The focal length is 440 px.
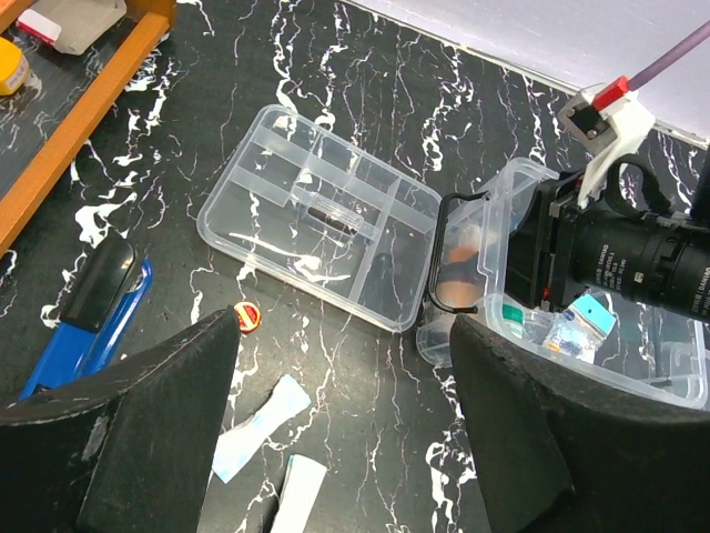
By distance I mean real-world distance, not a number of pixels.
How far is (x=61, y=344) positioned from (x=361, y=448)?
0.234 metres

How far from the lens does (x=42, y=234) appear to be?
12.82 inches

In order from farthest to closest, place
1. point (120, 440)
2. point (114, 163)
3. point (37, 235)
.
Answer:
point (114, 163) > point (37, 235) > point (120, 440)

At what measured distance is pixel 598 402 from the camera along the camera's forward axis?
0.240 feet

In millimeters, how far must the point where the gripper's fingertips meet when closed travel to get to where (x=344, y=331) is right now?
241

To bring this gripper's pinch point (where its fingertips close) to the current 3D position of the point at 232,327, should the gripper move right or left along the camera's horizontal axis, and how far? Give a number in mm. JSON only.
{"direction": "left", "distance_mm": 37}

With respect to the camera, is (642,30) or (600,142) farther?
(642,30)

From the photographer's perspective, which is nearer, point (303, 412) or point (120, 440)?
point (120, 440)

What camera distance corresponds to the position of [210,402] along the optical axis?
0.122m

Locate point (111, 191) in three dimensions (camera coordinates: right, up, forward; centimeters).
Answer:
(-19.3, 6.4, 35.4)

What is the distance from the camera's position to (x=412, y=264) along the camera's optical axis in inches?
17.13

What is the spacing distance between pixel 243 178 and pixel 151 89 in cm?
12.6

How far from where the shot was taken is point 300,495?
325 millimetres

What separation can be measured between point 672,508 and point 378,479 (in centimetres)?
33.9

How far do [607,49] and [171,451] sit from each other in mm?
721

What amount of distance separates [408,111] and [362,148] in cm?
8.7

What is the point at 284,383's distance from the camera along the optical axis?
0.348 meters

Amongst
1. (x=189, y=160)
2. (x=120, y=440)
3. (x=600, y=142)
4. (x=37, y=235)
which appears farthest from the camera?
(x=189, y=160)

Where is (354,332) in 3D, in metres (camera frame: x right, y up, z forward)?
(0.006, -0.056, 0.391)

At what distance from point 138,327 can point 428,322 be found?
0.808ft

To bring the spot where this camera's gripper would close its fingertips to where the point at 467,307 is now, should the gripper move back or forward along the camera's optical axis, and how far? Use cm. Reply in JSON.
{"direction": "forward", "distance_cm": 18.4}

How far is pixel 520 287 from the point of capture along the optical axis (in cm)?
33.9

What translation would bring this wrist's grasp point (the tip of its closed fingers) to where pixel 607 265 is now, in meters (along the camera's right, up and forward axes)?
(0.176, 0.021, 0.140)

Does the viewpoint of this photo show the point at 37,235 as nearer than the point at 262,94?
Yes

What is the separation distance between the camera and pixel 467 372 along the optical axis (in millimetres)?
127

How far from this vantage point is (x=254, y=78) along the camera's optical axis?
0.439 meters

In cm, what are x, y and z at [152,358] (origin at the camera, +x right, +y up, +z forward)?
(-4.6, -2.1, 10.2)
